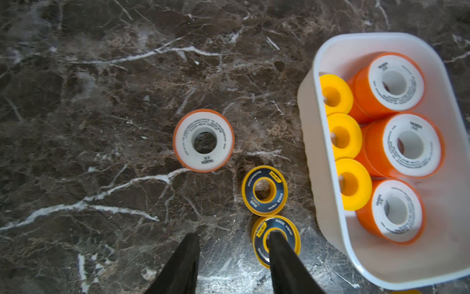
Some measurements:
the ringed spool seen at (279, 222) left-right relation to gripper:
right
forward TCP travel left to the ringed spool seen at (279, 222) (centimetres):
7
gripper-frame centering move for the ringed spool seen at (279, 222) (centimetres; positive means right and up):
[6, -8]
